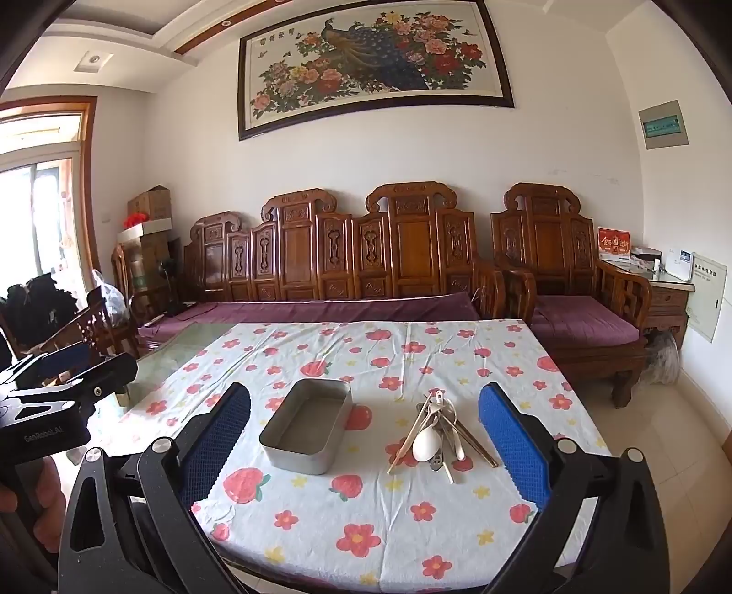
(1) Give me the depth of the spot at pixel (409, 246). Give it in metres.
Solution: 1.524 metres
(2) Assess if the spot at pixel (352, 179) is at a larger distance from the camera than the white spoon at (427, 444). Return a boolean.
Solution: True
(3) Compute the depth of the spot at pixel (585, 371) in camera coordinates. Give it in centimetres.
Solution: 87.9 centimetres
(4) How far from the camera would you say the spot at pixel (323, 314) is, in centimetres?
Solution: 141.3 centimetres
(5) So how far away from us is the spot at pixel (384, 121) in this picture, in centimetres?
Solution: 139.1 centimetres
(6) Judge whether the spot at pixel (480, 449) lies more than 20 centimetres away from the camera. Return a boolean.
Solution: True
